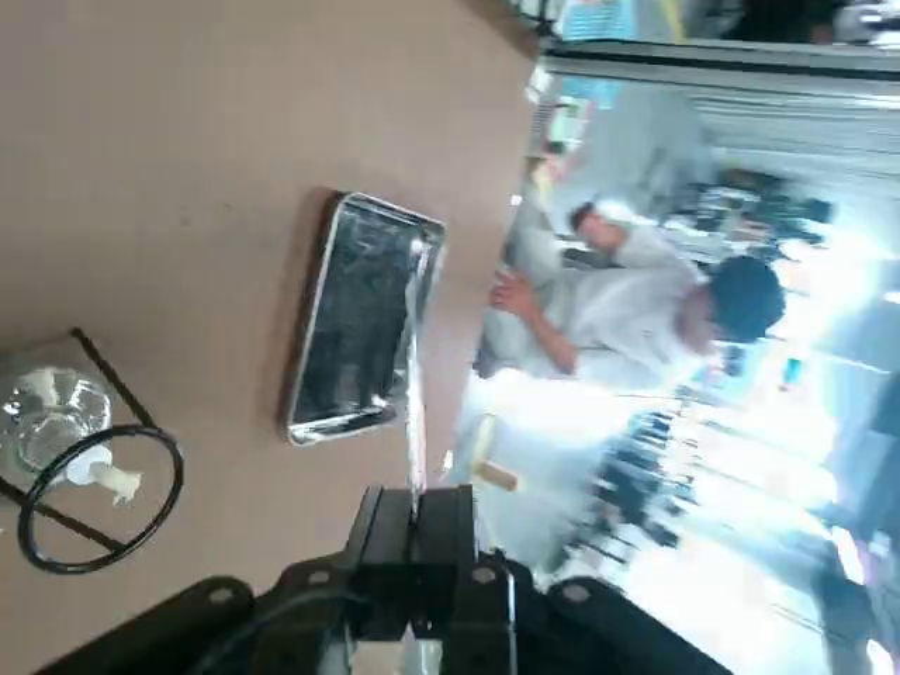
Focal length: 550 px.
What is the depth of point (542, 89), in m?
0.815
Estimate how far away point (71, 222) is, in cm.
33.8
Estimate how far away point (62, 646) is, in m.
0.419
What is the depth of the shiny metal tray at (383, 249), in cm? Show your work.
Physical size ≈ 26.9 cm
Edge pixels: (331, 438), (392, 204)
Size in pixels = √((392 − 331)² + (438 − 204)²) = 242 px
Depth = focal length × physical size / size in pixels = 550 × 26.9 / 242 = 61.1 cm
